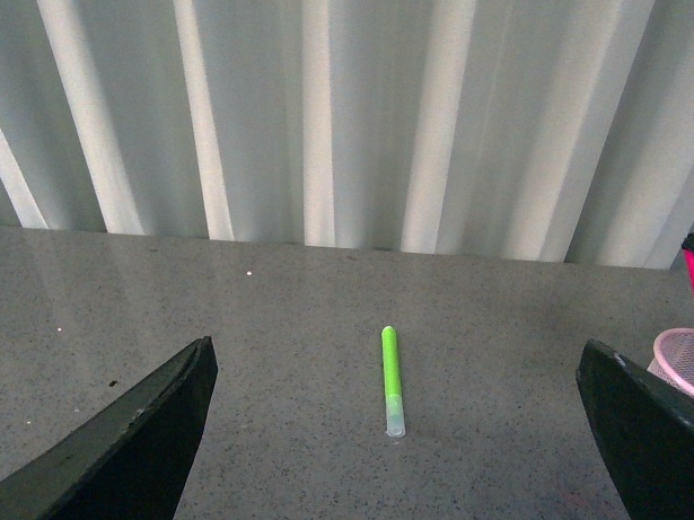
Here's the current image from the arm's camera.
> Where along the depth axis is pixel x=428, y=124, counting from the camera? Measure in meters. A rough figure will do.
0.57
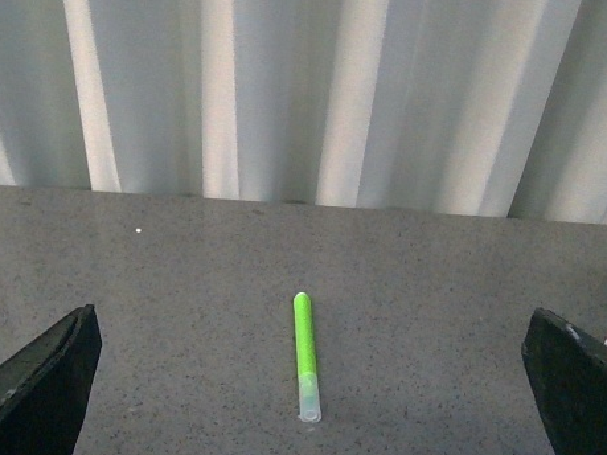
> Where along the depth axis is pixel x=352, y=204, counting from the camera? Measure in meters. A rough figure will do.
0.68
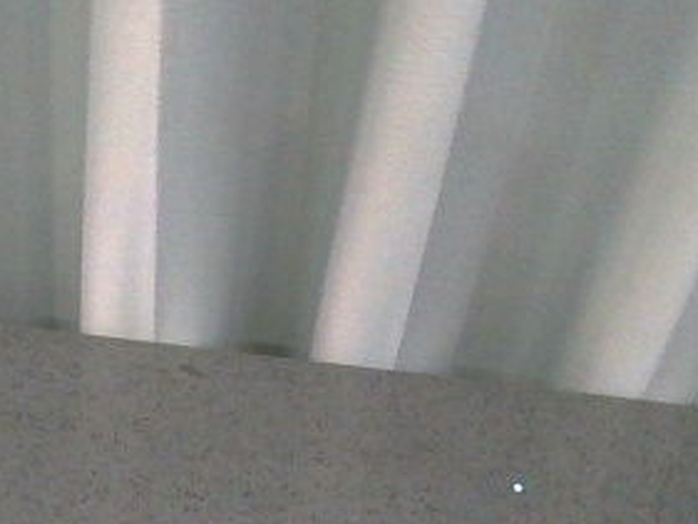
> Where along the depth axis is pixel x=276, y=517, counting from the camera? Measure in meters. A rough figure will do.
0.48
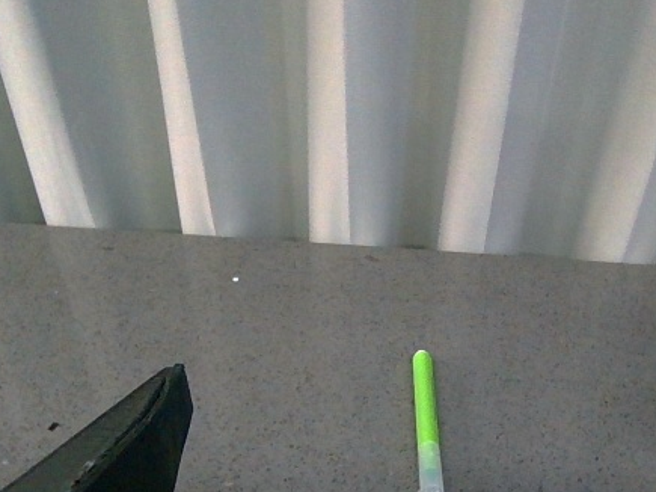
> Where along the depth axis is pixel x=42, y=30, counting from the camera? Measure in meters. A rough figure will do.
0.60
